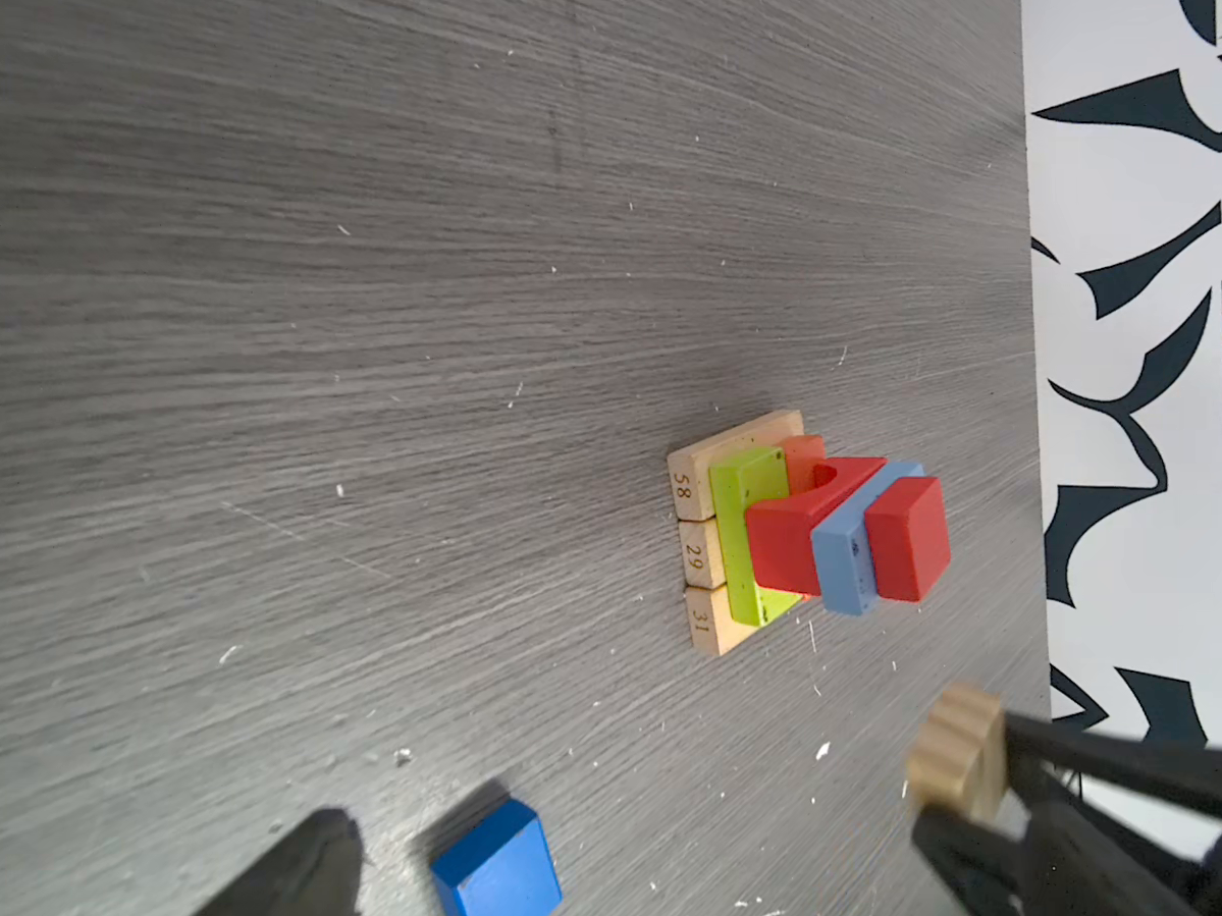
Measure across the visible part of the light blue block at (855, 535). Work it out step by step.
Physical size ≈ 5.5 cm
Edges: (828, 609), (881, 468)
Size in the image = √((881 − 828)² + (609 − 468)²) = 151 px
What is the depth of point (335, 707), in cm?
17.5
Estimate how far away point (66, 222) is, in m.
0.137
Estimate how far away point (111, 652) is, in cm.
14.2
